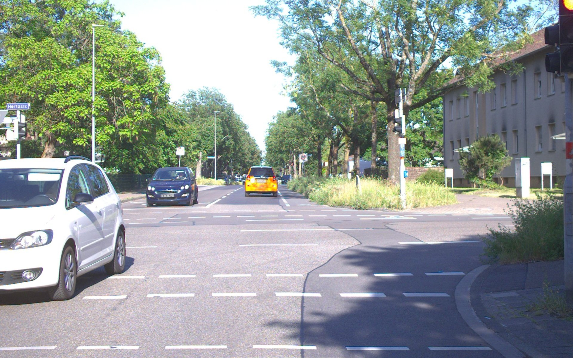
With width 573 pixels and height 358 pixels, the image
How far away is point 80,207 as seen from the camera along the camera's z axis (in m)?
11.8

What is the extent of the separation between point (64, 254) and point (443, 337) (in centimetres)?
437

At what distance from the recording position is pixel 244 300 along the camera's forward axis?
11.1 m

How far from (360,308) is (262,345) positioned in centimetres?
233

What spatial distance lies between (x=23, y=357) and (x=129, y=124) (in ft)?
150

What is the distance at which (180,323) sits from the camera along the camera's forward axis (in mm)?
9598

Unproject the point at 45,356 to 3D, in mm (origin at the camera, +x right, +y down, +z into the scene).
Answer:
(-1858, 1395, 7938)

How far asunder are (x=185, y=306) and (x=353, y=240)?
9.37 meters

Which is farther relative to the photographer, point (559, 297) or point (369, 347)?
point (559, 297)

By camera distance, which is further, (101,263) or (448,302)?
(101,263)

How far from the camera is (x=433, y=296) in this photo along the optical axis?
1151cm

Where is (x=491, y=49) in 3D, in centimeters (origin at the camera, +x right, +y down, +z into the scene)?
(727, -439, 3598)

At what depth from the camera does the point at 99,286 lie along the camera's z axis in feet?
40.8

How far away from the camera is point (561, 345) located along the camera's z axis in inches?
331

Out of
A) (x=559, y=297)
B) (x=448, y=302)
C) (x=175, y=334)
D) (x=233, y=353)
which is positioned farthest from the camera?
(x=448, y=302)

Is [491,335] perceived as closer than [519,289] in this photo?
Yes

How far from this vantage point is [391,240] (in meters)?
19.7

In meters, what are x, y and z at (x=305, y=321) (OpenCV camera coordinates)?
(0.20, 1.37, 9.65)

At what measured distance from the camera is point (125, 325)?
945 centimetres

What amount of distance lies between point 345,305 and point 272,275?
111 inches

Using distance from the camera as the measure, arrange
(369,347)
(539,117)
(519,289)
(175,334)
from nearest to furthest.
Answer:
(369,347) < (175,334) < (519,289) < (539,117)

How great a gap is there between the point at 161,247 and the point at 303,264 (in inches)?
167

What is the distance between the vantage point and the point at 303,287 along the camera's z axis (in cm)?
1222
